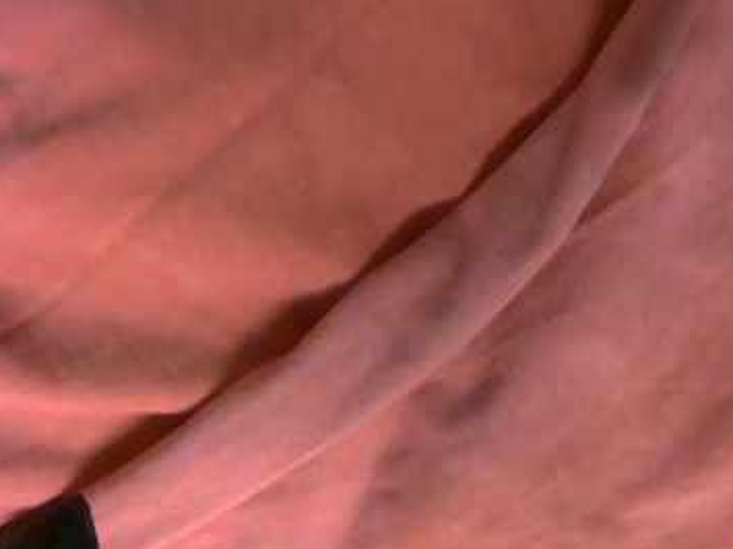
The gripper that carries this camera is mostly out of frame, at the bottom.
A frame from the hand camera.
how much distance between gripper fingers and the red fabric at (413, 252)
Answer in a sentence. The separation between the fingertips and the red fabric measures 8.6 cm.
